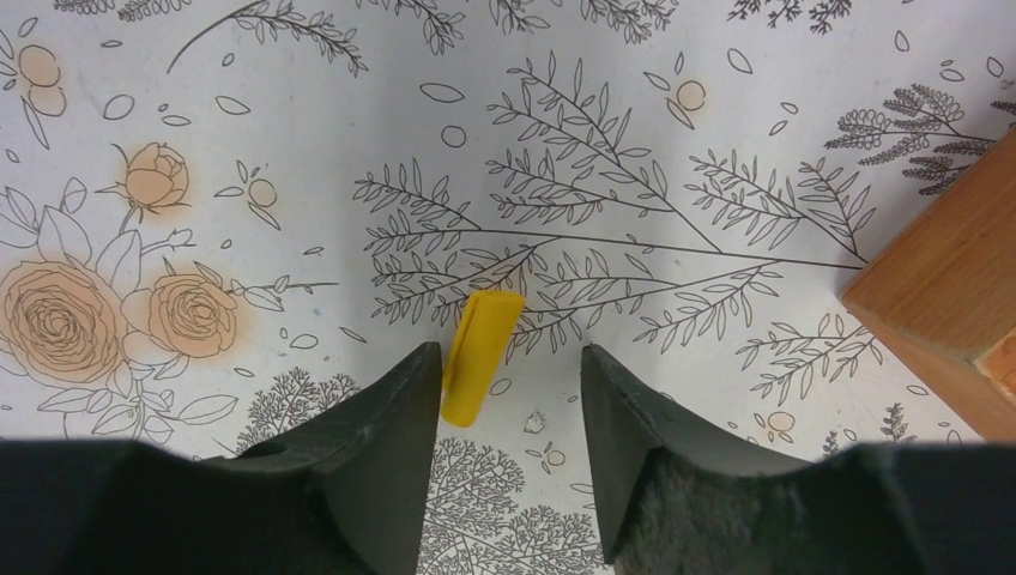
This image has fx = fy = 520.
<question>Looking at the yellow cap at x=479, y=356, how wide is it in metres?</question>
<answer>0.014 m</answer>
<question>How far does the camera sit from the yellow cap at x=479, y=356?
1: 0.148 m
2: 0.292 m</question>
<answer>1</answer>
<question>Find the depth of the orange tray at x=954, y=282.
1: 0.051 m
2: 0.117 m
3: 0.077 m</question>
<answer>2</answer>
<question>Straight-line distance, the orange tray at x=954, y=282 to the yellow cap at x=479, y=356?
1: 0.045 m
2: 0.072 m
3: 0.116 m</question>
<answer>3</answer>
